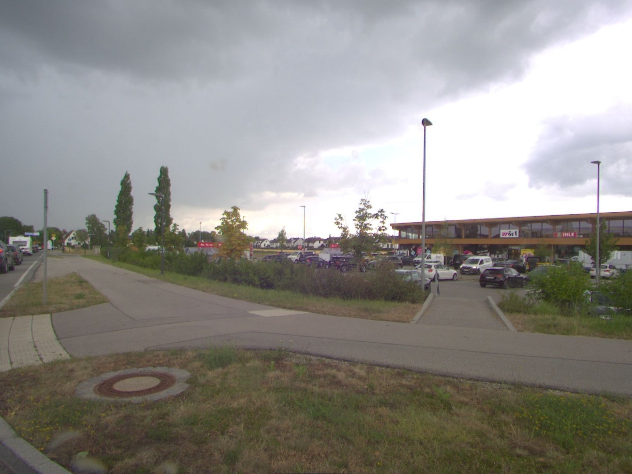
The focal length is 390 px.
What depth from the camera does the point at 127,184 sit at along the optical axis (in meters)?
75.1

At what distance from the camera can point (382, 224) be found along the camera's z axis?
669 inches

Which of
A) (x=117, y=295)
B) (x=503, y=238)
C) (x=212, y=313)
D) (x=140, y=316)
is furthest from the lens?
(x=503, y=238)

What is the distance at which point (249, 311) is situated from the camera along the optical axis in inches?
348

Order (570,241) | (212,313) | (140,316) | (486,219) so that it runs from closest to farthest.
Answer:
(140,316) < (212,313) < (570,241) < (486,219)

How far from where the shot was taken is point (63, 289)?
39.1 feet

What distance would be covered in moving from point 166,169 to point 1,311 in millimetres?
76090

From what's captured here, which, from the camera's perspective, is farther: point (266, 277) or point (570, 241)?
point (570, 241)

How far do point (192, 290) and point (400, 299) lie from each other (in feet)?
22.6

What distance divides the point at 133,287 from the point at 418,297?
956cm

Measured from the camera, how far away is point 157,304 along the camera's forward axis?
9.42 meters

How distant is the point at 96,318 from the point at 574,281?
12.4 metres

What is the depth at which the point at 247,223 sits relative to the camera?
2764 cm

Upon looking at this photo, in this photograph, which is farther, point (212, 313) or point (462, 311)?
point (462, 311)

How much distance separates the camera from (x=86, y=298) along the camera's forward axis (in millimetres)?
10145

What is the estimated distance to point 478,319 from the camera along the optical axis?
8.62 m

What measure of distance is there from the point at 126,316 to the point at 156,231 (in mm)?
76159

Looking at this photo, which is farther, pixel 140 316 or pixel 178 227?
pixel 178 227

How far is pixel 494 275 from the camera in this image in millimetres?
26425

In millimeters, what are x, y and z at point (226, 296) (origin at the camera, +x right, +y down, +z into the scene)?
(-2708, 1722, 11679)

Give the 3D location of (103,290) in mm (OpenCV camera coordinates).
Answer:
(-6741, 1626, 12211)

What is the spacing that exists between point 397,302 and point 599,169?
23.2 meters

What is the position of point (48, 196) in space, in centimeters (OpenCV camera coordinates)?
(-624, -90, 900)
